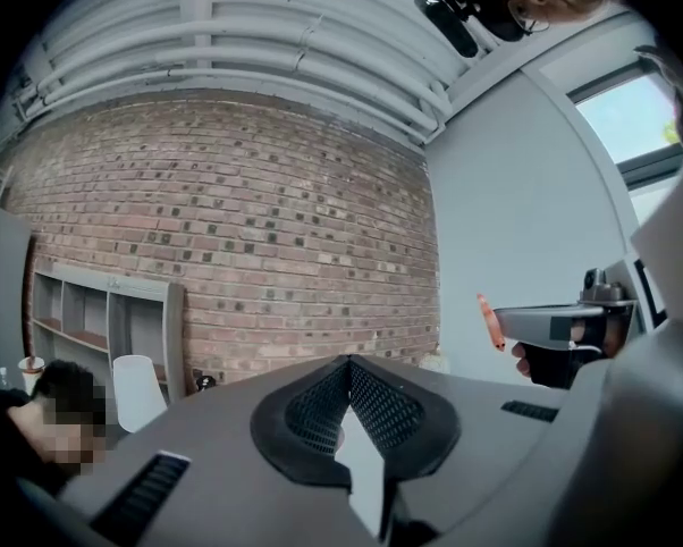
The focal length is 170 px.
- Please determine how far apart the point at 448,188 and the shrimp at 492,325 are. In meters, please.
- 1.319 m
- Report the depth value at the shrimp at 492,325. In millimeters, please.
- 113 mm
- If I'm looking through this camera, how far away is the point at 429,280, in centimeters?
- 103.4 cm
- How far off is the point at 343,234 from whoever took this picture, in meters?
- 0.815 m
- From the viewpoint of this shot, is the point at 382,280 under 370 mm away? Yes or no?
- No
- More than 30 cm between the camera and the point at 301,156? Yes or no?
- Yes
